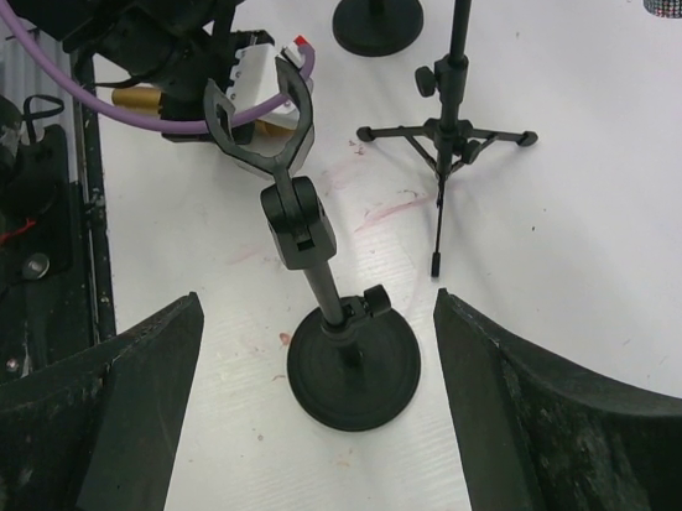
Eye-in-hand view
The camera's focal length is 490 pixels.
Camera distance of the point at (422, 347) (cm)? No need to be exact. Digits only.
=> 43
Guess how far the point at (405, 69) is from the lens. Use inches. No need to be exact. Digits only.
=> 22
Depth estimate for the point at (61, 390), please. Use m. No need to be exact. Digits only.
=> 0.08
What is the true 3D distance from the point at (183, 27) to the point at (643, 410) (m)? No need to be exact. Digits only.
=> 0.35
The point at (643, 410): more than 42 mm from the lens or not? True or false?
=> True.
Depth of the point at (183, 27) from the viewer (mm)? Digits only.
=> 326
